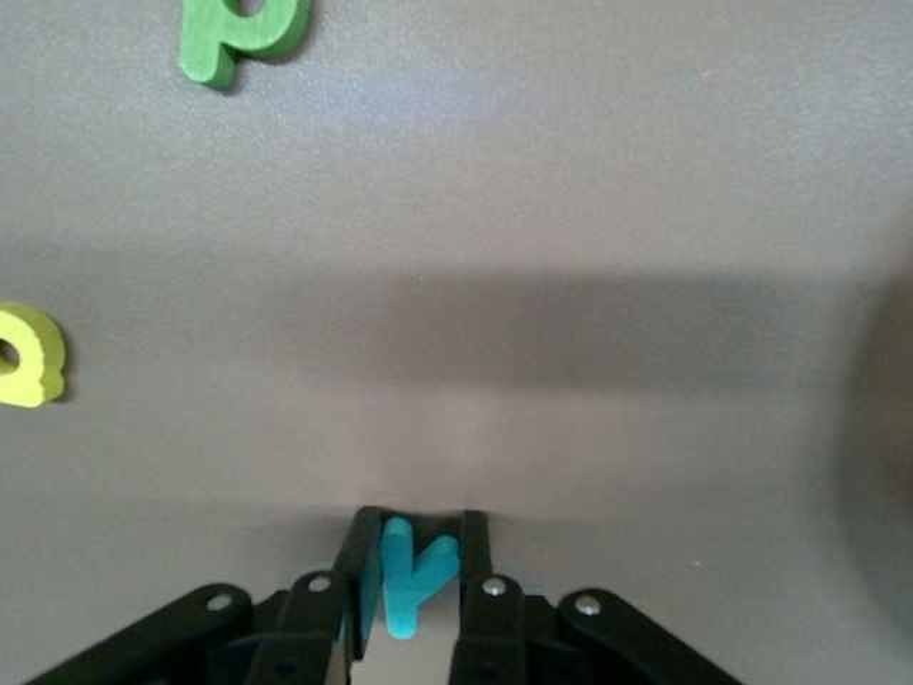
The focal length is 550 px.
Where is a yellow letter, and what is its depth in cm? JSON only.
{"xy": [33, 381], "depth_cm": 14.0}
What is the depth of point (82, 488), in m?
0.157
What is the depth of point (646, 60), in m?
0.126
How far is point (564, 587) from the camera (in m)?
0.161
